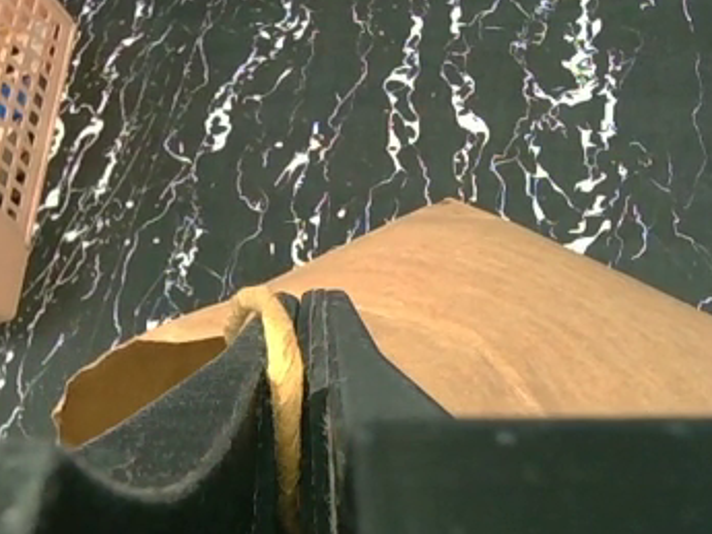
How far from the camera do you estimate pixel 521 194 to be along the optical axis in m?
0.581

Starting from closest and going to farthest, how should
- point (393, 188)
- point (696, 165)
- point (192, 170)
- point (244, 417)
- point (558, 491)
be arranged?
point (558, 491) < point (244, 417) < point (696, 165) < point (393, 188) < point (192, 170)

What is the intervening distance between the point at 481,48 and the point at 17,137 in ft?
1.310

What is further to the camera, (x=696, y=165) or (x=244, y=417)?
(x=696, y=165)

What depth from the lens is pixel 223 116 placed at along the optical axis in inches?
27.09

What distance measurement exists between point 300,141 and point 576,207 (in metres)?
0.226

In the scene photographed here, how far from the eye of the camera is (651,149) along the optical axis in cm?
56.9

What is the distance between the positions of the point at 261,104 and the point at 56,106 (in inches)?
8.23

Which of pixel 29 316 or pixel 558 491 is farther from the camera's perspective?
pixel 29 316

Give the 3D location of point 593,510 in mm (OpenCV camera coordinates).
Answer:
(9, 9, 32)

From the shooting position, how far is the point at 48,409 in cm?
60.8

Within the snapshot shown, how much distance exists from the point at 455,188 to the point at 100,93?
14.08 inches

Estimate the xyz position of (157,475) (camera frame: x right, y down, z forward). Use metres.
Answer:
(-0.017, 0.018, 0.071)

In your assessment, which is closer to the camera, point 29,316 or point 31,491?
point 31,491

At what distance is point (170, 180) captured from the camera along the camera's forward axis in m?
0.674

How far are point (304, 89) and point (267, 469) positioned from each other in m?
0.597

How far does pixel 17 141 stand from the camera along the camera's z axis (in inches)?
26.95

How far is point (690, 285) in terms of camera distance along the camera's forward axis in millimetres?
520

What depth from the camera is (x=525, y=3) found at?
65.4cm

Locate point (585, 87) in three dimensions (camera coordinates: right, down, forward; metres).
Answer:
(0.172, -0.135, 0.605)

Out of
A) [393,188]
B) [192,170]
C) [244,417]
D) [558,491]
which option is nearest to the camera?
[558,491]

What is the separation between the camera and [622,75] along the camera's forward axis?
60.1cm

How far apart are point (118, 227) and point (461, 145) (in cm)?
28.7
